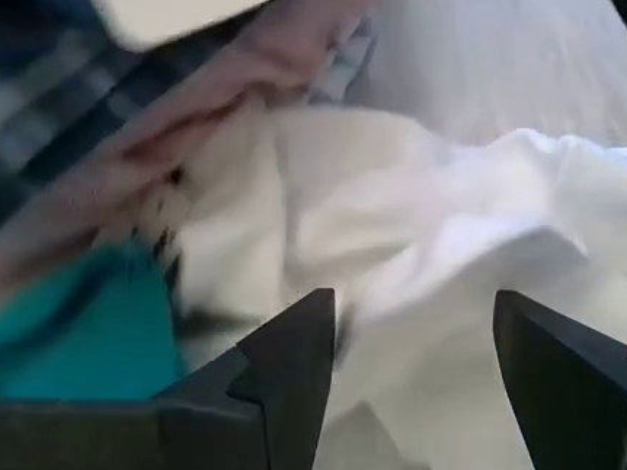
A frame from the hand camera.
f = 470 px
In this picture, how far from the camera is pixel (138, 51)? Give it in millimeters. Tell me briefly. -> Close to 101 millimeters.
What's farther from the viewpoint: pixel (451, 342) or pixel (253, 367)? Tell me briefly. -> Pixel (451, 342), by depth.
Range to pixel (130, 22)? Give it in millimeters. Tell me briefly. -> Around 96 millimeters.
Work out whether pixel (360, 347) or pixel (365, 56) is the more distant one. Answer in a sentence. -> Pixel (365, 56) lies farther out.
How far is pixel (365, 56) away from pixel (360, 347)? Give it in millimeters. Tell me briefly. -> Around 111 millimeters, point to point.
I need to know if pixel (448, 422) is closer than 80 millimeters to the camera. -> No.
